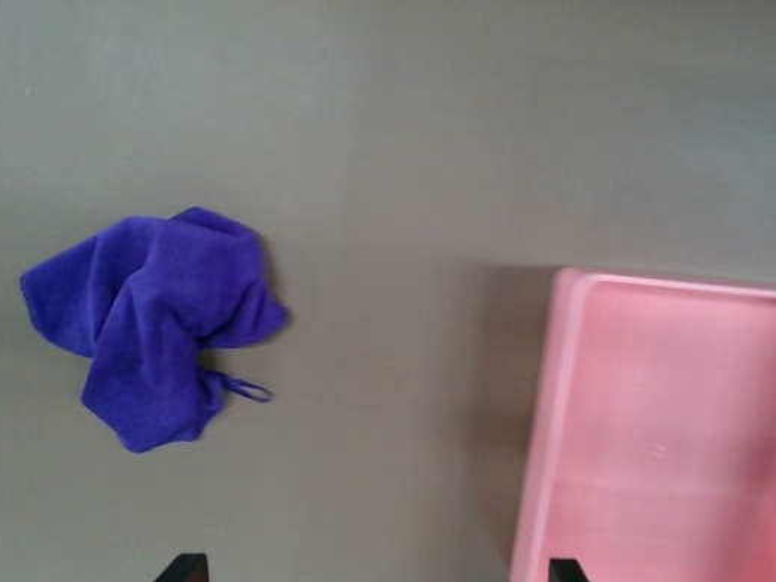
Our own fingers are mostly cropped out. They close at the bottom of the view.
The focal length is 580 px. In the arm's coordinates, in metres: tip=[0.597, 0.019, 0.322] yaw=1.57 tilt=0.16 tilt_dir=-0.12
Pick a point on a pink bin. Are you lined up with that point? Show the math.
Pink bin: pixel (711, 454)
Spot straight below the gripper: (411, 327)
Offset right in the picture ≈ 0.257 m
Offset up in the picture ≈ -0.116 m
Picture right, in the arm's axes = (cos(yaw), sin(yaw)) = (cos(1.57), sin(1.57)) = (0.001, 1.000)
Picture up, in the arm's axes = (-sin(yaw), cos(yaw)) = (-1.000, 0.001)
Move = offset right * picture right + offset up * picture up = 0.257 * (0.001, 1.000) + (-0.116) * (-1.000, 0.001) = (0.116, 0.257) m
Target = tip + move = (0.597, 0.019) + (0.116, 0.257) = (0.713, 0.276) m
Distance to move = sqrt(0.116^2 + 0.257^2) = 0.282 m
Lined up (within 0.02 m)? 0.282 >= 0.02, so no
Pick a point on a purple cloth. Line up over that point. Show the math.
Purple cloth: pixel (152, 291)
Spot straight below the gripper: (411, 327)
Offset right in the picture ≈ -0.188 m
Offset up in the picture ≈ 0.039 m
Picture right, in the arm's axes = (cos(yaw), sin(yaw)) = (cos(1.57), sin(1.57)) = (0.001, 1.000)
Picture up, in the arm's axes = (-sin(yaw), cos(yaw)) = (-1.000, 0.001)
Move = offset right * picture right + offset up * picture up = -0.188 * (0.001, 1.000) + 0.039 * (-1.000, 0.001) = (-0.039, -0.188) m
Target = tip + move = (0.597, 0.019) + (-0.039, -0.188) = (0.558, -0.169) m
Distance to move = sqrt((-0.039)^2 + (-0.188)^2) = 0.192 m
Lined up before moving (within 0.02 m)? 0.192 >= 0.02, so no
